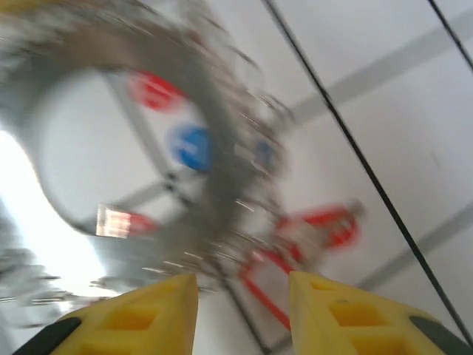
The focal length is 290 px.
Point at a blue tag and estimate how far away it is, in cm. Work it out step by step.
Pixel: (189, 140)
Edges: (191, 125), (191, 168)
Apparent size = 168 - 125 = 43 px
True size: about 2.3 cm
Depth = focal length * true size / apparent size = 290 * 2.3 / 43 = 15.5 cm
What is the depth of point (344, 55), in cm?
17.3
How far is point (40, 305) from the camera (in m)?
0.135
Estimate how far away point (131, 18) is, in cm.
15.8
